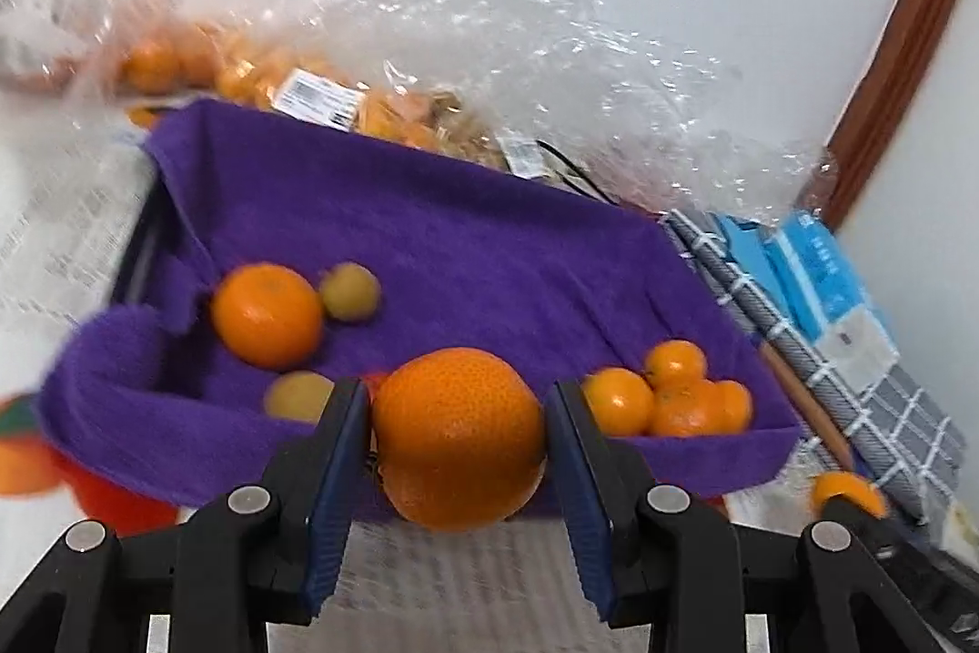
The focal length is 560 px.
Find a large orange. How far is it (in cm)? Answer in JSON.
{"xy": [266, 307], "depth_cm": 19.1}
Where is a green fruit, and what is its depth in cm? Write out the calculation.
Pixel: (347, 290)
Edge pixels: (341, 264), (360, 322)
Apparent span = sqrt((360 - 341)^2 + (322 - 264)^2) = 61 px
Actual span: about 2.6 cm
Depth = focal length * actual span / apparent span = 560 * 2.6 / 61 = 23.9 cm
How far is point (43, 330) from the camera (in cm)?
16.8
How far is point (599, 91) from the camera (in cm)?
48.6
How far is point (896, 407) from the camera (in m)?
0.370
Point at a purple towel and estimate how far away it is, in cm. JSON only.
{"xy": [559, 281], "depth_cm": 34.1}
